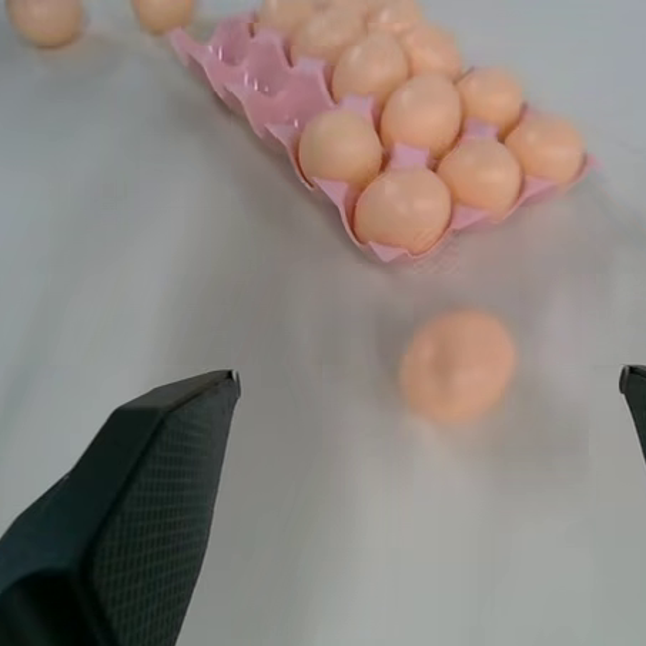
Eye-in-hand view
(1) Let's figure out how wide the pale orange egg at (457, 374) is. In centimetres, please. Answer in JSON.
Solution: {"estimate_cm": 4.0}
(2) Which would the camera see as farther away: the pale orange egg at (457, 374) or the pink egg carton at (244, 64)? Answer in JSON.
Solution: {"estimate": "pink egg carton"}
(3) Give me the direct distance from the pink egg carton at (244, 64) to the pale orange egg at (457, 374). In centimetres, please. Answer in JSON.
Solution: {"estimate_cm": 23.9}
